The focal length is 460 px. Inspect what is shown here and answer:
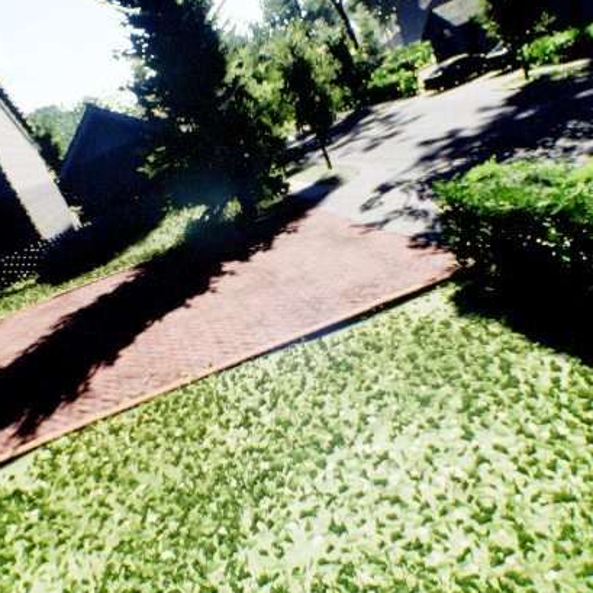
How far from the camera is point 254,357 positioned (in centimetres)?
802

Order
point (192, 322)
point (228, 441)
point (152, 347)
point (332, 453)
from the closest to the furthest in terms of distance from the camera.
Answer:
point (332, 453) < point (228, 441) < point (152, 347) < point (192, 322)

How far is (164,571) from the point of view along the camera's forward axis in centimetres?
449

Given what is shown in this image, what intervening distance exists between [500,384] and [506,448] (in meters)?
1.00

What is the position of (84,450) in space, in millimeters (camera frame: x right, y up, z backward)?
(-3055, -2192, -6547)

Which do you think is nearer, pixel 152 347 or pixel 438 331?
pixel 438 331

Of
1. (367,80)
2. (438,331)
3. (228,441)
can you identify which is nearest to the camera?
(228,441)

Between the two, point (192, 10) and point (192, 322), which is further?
point (192, 10)

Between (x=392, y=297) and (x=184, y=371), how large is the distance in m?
3.95

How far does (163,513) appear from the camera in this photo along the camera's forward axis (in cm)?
509

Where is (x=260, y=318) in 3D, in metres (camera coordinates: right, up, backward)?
(-0.77, -0.41, -9.46)

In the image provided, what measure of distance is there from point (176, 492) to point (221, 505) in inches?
27.3

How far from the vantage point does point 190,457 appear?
5.99 meters

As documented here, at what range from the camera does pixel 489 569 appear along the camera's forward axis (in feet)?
12.9

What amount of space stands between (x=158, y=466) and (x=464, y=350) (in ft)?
14.3

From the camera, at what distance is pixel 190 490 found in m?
5.35

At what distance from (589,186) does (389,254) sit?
4.91 metres

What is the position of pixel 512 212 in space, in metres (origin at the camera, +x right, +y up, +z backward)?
(3.10, 1.25, -7.06)

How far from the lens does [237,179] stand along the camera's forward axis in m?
16.7

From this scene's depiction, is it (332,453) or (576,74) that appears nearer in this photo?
(332,453)

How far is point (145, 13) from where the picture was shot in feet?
55.2

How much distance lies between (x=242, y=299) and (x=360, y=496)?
21.2ft

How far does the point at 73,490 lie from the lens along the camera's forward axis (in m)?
5.83
